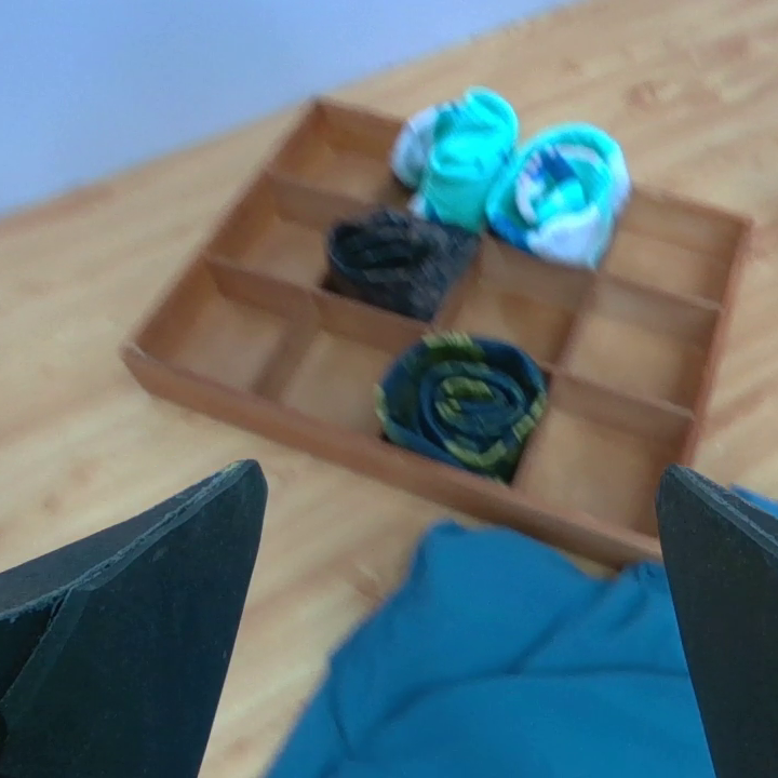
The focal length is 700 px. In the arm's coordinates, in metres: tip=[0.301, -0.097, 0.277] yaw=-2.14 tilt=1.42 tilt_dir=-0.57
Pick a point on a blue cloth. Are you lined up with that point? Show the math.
Blue cloth: at (508, 676)
Spot straight below the gripper: (467, 680)
Offset right in the image ≈ 0.021 m
Offset up in the image ≈ 0.001 m
Image right, in the arm's axes = (cos(yaw), sin(yaw)) = (cos(-2.14), sin(-2.14)) = (-0.539, -0.842)
Image up, in the arm's axes = (-sin(yaw), cos(yaw)) = (0.842, -0.539)
Move = offset right × image right + offset up × image up = 0.021 × (-0.539, -0.842) + 0.001 × (0.842, -0.539) = (-0.010, -0.018) m
New position = tip + move = (0.301, -0.097) + (-0.010, -0.018) = (0.291, -0.115) m
Length of the move = √((-0.010)² + (-0.018)²) = 0.021 m
Lined up (within 0.02 m)? 0.021 ≥ 0.02, so no
